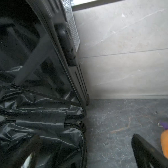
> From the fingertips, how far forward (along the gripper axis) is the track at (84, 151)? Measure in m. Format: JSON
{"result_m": 0.11}
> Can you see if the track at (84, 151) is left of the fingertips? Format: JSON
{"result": true}
